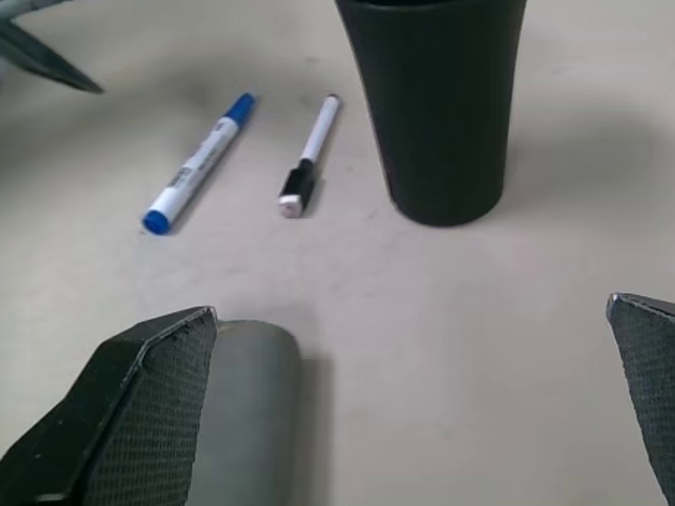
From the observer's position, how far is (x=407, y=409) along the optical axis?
221 mm

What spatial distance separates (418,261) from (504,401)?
0.280 feet

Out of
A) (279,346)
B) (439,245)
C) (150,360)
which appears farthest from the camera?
(439,245)

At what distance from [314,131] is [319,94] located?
0.06 metres

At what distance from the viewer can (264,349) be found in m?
0.23

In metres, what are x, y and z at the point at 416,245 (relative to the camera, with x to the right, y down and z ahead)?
(0.038, -0.004, 0.286)

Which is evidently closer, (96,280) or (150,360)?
(150,360)

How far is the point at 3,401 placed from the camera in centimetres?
27.5

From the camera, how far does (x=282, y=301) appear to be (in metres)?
0.28

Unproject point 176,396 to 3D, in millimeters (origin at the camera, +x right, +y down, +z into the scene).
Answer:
(-23, 20, 83)

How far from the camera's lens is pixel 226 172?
0.36 m

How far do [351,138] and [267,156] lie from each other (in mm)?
53

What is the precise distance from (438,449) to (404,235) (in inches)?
4.63

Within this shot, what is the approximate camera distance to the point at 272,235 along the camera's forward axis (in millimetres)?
313

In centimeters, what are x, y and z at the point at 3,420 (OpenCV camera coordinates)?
(-15.3, 7.7, 26.7)

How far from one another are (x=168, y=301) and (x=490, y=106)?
0.18 meters

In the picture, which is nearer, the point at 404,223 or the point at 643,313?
the point at 643,313

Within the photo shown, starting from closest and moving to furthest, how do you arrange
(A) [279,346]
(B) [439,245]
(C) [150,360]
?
(C) [150,360]
(A) [279,346]
(B) [439,245]

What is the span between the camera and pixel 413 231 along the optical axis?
294mm

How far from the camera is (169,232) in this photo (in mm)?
335

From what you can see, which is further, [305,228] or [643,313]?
[305,228]

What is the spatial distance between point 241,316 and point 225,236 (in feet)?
0.20

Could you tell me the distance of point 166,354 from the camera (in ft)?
0.26
